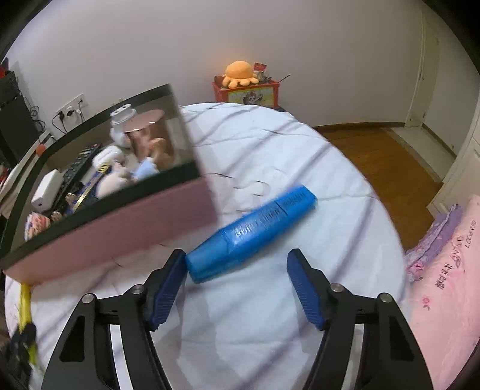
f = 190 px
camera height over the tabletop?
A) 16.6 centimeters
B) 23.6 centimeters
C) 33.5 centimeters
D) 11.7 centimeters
D
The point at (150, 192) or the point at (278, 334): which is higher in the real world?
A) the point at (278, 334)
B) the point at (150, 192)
B
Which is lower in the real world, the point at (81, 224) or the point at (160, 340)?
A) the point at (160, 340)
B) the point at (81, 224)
A
